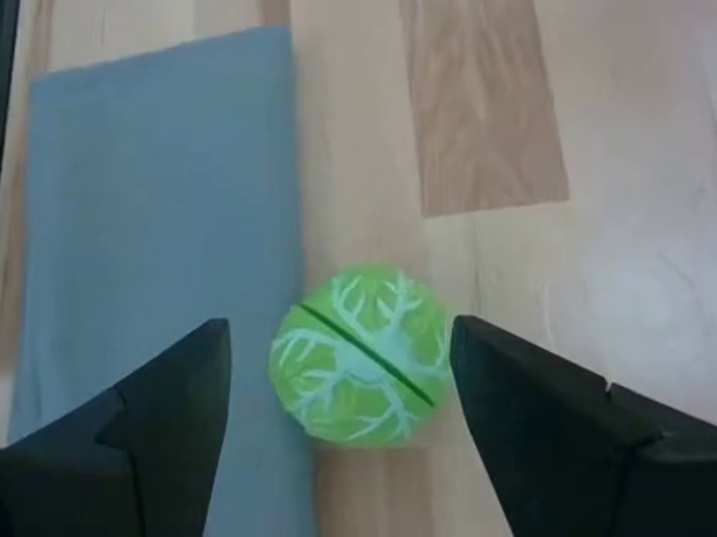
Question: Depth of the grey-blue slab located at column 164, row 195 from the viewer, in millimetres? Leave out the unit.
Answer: 198

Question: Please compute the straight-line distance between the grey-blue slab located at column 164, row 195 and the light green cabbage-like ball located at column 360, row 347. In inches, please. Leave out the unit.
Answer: 3.9

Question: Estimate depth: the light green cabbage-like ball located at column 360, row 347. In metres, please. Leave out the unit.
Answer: 0.137

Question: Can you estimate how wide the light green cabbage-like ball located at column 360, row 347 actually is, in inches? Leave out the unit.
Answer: 1.9

